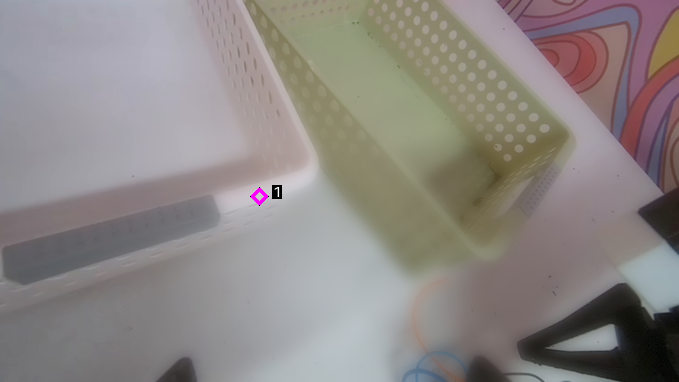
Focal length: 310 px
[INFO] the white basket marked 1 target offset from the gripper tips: 0.036 m to the left / 0.017 m up / 0.086 m forward
